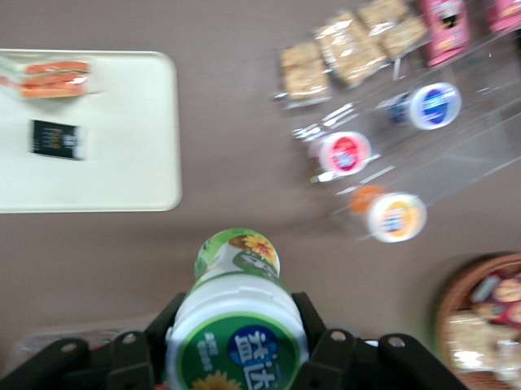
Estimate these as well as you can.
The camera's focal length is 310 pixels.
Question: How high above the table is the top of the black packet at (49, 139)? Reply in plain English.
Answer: It reaches 2.6 cm.

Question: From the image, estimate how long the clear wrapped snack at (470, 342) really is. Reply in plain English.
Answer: I'd guess 11.9 cm.

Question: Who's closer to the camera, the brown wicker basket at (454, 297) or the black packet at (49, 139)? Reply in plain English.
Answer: the black packet

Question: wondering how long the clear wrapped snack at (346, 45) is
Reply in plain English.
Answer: Around 10.8 cm long.

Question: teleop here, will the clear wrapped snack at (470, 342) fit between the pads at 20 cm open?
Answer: Yes

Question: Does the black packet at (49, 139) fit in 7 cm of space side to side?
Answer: Yes

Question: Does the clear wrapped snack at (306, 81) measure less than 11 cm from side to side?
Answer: Yes

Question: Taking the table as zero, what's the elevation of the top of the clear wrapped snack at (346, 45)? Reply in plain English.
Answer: It reaches 5.4 cm.

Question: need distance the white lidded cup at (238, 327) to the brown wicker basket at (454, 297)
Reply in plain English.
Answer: Close to 61.5 cm.

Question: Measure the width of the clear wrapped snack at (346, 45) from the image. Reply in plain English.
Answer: Something like 7.5 cm.

